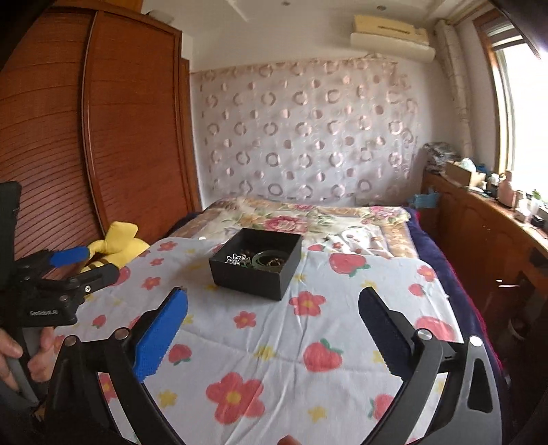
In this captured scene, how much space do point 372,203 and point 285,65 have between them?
5.505 feet

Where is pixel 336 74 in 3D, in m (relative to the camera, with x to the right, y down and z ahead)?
(0.615, -1.508, 1.555)

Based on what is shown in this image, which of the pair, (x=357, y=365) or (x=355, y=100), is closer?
(x=357, y=365)

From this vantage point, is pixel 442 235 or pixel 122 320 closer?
pixel 122 320

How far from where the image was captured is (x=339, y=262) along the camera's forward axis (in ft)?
1.329

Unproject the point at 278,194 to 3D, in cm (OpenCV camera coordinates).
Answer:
(5.6, -38.8, 224.5)

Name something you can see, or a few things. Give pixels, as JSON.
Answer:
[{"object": "bangle", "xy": [269, 259]}]

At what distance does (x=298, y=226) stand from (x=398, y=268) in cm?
85.9

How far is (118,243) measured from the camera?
0.630m

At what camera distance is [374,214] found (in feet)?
4.102

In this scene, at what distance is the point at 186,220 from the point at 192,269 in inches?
38.93

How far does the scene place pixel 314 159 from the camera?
1992 millimetres

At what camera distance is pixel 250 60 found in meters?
1.658

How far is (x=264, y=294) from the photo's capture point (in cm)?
32.8

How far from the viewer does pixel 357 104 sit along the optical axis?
5.380ft

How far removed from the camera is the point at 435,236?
1.472 meters

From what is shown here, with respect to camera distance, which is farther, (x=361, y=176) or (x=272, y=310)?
(x=361, y=176)

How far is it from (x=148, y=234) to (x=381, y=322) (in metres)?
1.219
